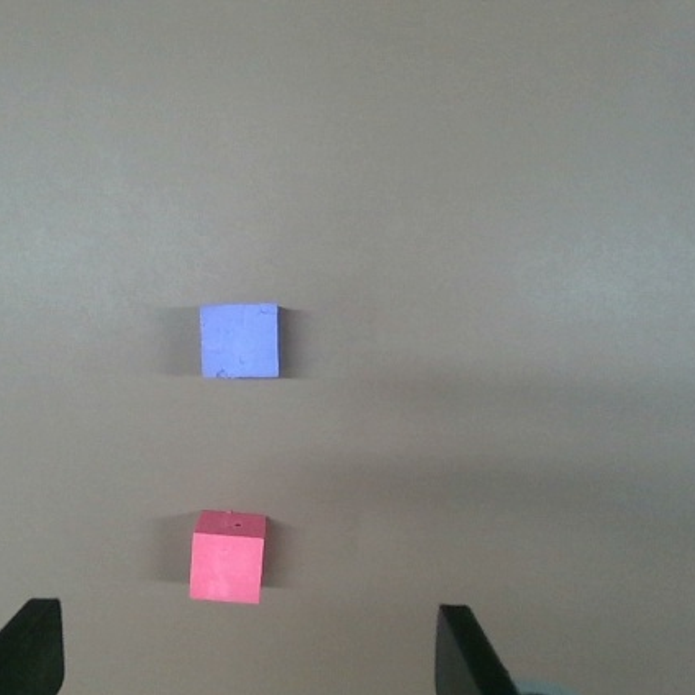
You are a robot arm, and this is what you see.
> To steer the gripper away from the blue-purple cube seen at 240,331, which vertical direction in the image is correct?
down
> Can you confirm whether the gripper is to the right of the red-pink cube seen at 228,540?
yes
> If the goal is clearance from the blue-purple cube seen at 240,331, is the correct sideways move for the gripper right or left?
right
